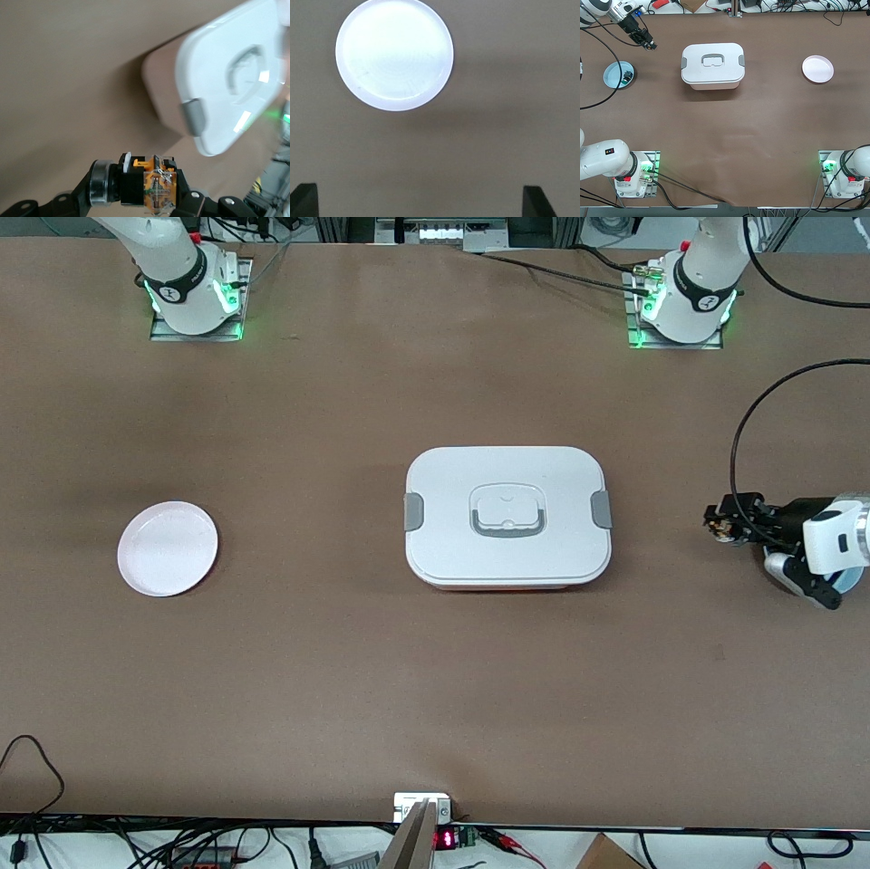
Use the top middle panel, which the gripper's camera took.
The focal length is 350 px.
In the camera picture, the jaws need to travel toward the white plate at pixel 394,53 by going up.
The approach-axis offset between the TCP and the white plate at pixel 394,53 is 0.394 meters.
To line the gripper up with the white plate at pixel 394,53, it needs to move 0.067 meters left.
